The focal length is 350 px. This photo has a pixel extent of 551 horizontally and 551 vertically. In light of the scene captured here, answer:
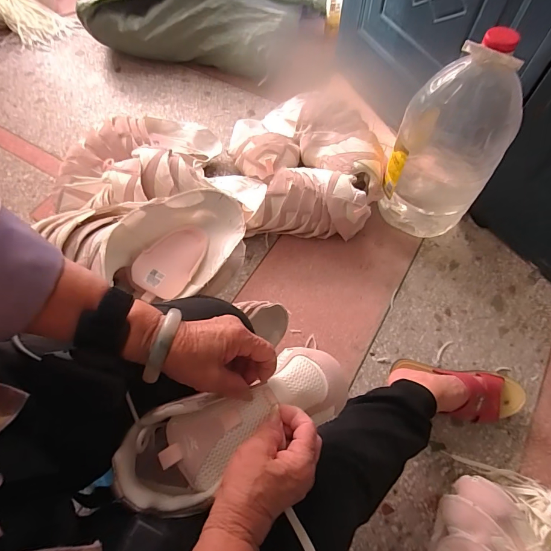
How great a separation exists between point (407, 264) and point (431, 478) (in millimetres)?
435

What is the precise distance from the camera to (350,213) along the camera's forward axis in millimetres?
751

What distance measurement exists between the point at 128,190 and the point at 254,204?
30.8 cm

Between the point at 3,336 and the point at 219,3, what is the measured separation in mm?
1143

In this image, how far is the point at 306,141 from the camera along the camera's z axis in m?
0.858

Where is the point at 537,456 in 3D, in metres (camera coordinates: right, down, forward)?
(0.472, 0.327, 0.633)

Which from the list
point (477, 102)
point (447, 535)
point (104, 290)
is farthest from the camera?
point (477, 102)

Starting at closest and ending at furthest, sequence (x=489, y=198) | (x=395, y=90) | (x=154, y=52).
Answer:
(x=489, y=198)
(x=395, y=90)
(x=154, y=52)

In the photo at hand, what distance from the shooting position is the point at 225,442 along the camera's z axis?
324 mm

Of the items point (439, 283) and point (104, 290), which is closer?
point (104, 290)

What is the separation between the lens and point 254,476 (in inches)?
10.57

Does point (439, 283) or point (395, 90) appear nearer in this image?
point (439, 283)

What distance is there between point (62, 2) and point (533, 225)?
1.719 metres

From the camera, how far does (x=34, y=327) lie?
25.8 centimetres

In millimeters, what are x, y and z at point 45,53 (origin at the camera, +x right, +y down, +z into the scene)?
(-795, -768, 1212)

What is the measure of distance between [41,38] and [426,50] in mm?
1268

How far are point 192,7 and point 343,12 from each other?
45.2 centimetres

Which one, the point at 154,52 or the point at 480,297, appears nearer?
the point at 480,297

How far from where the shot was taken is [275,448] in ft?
0.970

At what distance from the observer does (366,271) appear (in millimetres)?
812

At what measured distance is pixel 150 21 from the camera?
1041 millimetres

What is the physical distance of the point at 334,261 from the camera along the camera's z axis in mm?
824

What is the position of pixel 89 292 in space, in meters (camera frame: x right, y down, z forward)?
(-0.143, 0.013, 0.269)
